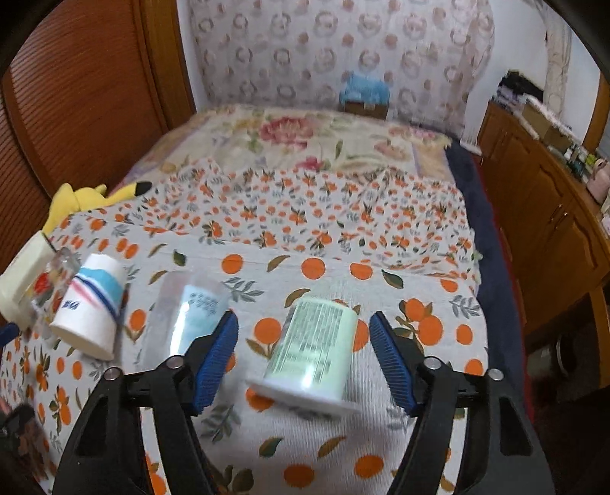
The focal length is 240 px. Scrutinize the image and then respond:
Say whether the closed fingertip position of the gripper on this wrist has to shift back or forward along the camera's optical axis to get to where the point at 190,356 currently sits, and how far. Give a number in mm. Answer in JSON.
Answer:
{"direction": "back", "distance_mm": 52}

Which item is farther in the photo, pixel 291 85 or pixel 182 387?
pixel 291 85

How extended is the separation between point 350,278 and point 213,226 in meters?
0.447

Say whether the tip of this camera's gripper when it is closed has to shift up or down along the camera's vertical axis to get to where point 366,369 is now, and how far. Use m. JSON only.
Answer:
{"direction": "down", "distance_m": 0.046}

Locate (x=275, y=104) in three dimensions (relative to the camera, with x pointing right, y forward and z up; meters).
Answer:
(-0.242, 1.675, 1.295)

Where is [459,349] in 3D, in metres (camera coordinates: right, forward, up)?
(0.132, 0.155, -0.078)

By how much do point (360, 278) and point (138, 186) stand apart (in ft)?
2.395

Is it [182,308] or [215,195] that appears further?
[215,195]

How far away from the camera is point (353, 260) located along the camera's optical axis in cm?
51.7

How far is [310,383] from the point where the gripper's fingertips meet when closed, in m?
0.037

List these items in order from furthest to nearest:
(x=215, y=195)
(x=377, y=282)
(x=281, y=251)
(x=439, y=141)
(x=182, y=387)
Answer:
(x=439, y=141) > (x=215, y=195) > (x=281, y=251) > (x=377, y=282) > (x=182, y=387)

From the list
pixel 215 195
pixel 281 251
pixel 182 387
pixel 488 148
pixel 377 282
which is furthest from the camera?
pixel 488 148

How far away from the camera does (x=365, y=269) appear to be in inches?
7.97

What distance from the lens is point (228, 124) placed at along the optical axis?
96.6 cm

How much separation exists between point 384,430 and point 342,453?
0.034 metres

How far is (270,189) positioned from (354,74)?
1.427 m

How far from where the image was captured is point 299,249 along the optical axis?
54.7cm

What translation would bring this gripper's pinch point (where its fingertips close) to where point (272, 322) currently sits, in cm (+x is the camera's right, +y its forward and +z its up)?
(-2.5, 4.8, -1.4)

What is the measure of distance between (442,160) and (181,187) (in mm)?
1010

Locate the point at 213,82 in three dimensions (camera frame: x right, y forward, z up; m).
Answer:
(-0.798, 1.544, 1.546)

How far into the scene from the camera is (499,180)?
111.3 centimetres

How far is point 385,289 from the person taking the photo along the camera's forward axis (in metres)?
0.191

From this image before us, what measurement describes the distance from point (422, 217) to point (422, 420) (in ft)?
2.096

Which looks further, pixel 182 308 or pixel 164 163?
pixel 164 163

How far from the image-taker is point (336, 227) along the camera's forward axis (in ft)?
1.915

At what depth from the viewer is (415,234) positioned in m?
0.552

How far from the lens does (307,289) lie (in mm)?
193
